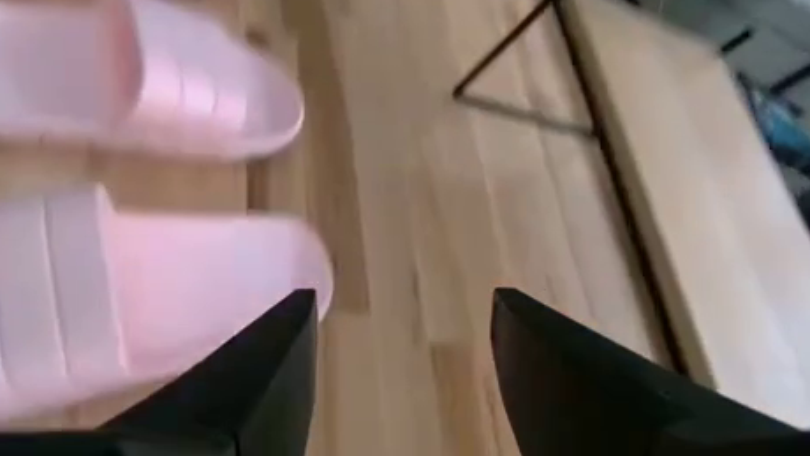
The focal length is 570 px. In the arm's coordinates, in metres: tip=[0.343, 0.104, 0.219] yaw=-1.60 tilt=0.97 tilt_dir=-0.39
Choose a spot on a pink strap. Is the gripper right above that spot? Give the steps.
Pink strap: pixel (23, 301)
Where the gripper would land: (170, 454)
Gap right in the image ≈ -0.081 m
Gap up in the image ≈ 0.052 m
Image right, in the arm's axes = (cos(yaw), sin(yaw)) = (cos(-1.60), sin(-1.60)) = (-0.029, -1.000)
Image up, in the arm's axes = (-sin(yaw), cos(yaw)) = (1.000, -0.029)
Move = gap right × image right + gap up × image up = -0.081 × (-0.029, -1.000) + 0.052 × (1.000, -0.029) = (0.054, 0.079) m
New position = tip + move = (0.343, 0.104) + (0.054, 0.079) = (0.397, 0.183) m
Length of the move = √(0.054² + 0.079²) = 0.096 m
Lined up (within 0.02 m)? 0.096 ≥ 0.02, so no
